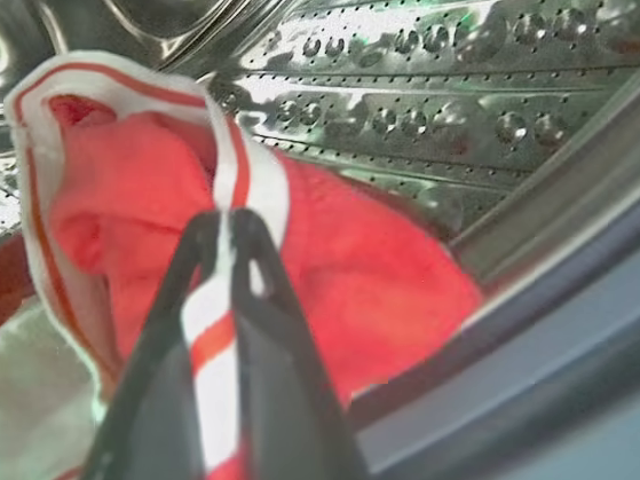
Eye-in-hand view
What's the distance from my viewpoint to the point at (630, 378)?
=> It's roughly 143 mm from the lens.
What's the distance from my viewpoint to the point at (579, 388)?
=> It's roughly 147 mm from the lens.
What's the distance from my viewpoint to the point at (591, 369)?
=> It's roughly 146 mm from the lens.
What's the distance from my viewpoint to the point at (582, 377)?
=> It's roughly 147 mm from the lens.
